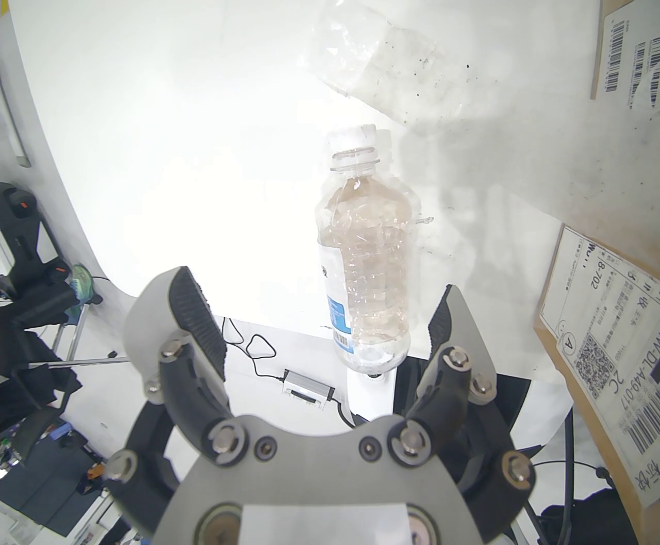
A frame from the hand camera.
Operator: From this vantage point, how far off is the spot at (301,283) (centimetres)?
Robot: ~25.8 centimetres
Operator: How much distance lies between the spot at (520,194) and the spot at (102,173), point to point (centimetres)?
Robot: ~40.5 centimetres
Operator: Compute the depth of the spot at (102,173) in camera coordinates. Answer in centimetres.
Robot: ~26.4 centimetres
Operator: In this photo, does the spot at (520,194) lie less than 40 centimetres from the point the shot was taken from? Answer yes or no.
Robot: Yes
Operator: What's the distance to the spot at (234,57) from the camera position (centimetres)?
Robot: ~17.4 centimetres
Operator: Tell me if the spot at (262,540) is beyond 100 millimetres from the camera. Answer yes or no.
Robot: No
